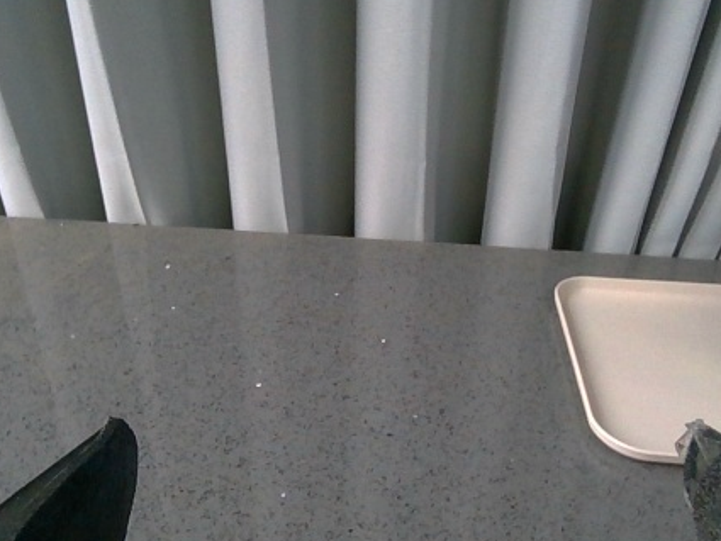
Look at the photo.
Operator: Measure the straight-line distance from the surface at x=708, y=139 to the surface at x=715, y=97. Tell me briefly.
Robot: 3.9cm or so.
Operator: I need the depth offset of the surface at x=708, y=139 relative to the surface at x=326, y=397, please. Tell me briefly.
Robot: About 13.1cm further away.
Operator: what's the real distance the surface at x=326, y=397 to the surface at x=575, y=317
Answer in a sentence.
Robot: It's about 23.4cm.
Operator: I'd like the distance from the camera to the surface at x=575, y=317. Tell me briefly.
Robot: Roughly 57.4cm.
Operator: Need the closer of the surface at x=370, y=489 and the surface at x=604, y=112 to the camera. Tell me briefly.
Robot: the surface at x=370, y=489
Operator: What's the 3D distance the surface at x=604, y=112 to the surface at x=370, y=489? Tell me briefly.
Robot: Close to 42.7cm.
